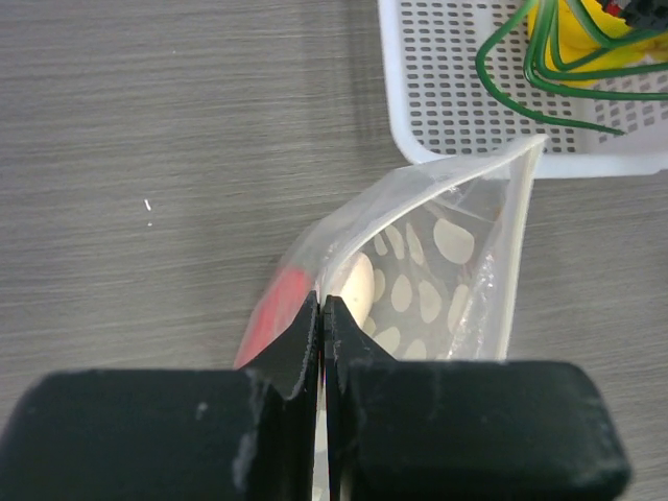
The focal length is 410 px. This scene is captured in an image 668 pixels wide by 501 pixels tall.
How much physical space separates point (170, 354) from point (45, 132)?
22.4 cm

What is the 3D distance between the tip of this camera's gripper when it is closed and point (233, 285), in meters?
0.228

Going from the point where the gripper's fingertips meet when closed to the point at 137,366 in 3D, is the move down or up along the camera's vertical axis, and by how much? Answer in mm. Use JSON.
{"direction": "down", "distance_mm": 78}

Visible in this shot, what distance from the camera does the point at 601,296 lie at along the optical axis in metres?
0.397

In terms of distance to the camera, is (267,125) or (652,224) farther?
(652,224)

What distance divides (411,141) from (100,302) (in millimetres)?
286

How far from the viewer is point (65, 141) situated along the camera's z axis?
35.6 cm

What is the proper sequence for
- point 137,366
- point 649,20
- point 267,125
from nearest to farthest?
point 649,20 < point 137,366 < point 267,125

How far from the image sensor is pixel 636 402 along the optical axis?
0.390 metres

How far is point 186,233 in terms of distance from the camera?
14.18 inches

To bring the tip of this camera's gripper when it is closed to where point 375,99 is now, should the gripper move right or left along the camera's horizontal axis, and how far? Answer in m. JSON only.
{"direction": "right", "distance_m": 0.042}

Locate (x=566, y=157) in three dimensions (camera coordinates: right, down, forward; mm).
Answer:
(166, -69, 292)

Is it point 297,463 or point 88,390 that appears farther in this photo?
point 297,463

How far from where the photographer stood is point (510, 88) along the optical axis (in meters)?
0.403

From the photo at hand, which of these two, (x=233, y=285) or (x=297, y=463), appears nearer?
(x=297, y=463)

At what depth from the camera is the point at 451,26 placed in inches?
15.86

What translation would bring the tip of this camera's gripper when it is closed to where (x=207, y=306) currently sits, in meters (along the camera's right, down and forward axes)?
(-0.108, 0.028, 0.206)

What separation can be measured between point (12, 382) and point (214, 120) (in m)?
0.278

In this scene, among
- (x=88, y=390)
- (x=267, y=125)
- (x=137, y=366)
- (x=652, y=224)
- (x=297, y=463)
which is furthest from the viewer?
(x=652, y=224)

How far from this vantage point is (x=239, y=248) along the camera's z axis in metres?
0.364

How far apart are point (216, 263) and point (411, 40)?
0.930 ft

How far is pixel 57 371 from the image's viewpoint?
0.340 meters

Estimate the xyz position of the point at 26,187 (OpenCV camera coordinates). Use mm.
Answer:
(-266, -56, 349)

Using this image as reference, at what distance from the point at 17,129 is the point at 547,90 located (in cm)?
49.3

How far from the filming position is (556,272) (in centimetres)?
39.5

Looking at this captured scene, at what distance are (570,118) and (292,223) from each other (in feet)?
0.977

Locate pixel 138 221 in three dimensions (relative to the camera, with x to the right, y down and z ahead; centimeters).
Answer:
(-17.2, -2.7, 35.7)
